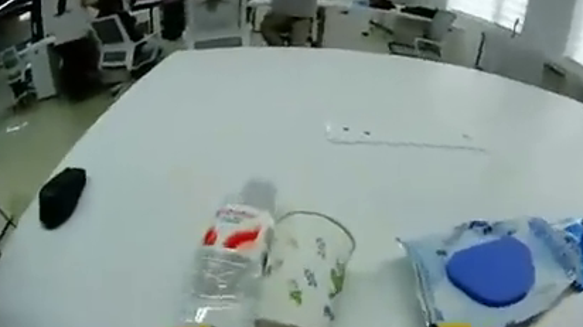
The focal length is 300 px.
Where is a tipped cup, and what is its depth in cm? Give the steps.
Position in the image: (307, 276)
Endpoints: (264, 269), (341, 287)
Span in the image = √((341 − 264)² + (287 − 269)²) = 79 px
Real span ≈ 5.4 cm
Distance from the camera = focal length × real span ÷ span in the image = 300 × 5.4 ÷ 79 = 20.5 cm
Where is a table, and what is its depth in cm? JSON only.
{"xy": [454, 87], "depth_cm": 73.6}
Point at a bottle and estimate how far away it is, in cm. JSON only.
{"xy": [229, 262], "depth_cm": 19.8}
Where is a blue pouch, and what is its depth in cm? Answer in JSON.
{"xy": [504, 271], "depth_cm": 25.5}
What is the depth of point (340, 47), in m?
2.877
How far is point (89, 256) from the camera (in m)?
0.239
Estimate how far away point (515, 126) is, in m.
0.589
